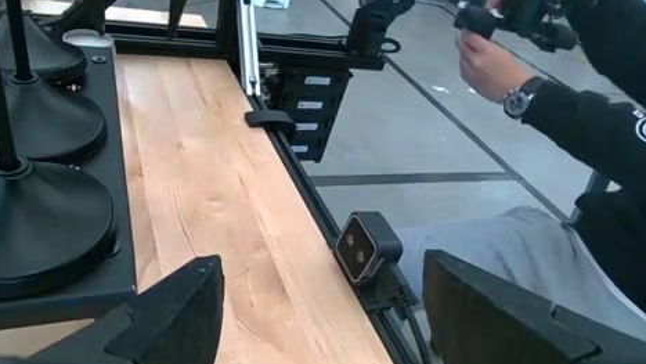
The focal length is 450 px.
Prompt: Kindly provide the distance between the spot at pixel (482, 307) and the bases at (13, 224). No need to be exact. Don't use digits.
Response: Fifteen centimetres

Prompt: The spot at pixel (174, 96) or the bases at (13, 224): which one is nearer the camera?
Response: The bases at (13, 224)

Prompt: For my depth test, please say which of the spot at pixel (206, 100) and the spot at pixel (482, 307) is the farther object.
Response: The spot at pixel (206, 100)

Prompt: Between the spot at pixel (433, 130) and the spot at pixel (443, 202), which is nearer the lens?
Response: The spot at pixel (443, 202)

